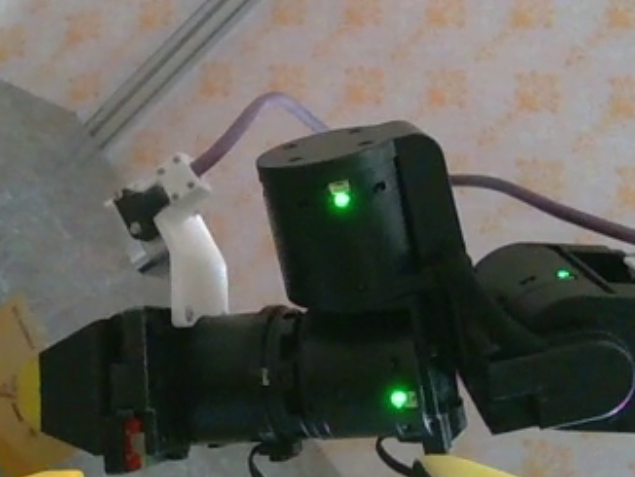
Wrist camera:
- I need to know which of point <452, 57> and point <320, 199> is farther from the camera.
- Point <452, 57>
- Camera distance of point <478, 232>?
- 80.8 centimeters
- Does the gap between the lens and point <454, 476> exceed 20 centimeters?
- No
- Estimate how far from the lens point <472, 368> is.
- 29.5 centimeters
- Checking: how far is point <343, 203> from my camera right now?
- 28.0 centimeters
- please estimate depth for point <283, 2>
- 92.2 centimeters
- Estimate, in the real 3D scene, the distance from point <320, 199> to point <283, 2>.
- 69.7 centimeters
